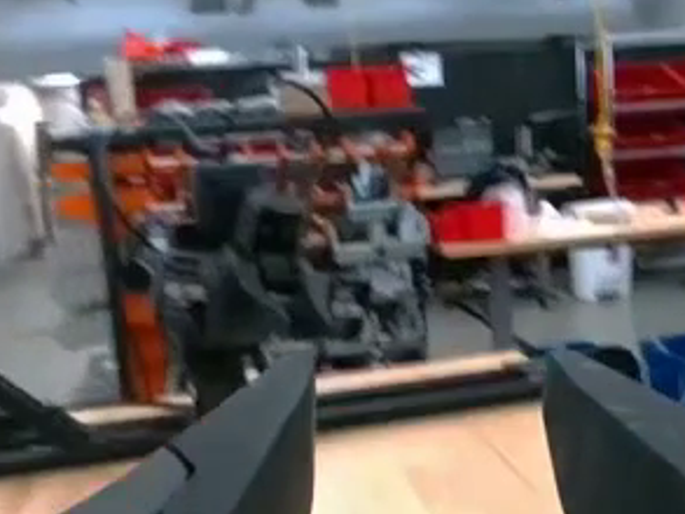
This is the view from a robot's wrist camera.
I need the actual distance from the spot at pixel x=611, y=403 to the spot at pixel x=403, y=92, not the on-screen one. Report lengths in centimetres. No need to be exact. 224 cm.
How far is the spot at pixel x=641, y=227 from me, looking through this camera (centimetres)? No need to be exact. 240 cm.
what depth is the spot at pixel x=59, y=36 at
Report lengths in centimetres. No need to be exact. 487 cm.
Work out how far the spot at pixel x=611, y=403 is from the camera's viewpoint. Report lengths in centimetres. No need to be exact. 8 cm.
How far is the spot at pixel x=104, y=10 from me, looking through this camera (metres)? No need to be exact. 4.87 m.
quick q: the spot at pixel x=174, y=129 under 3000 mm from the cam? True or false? True.
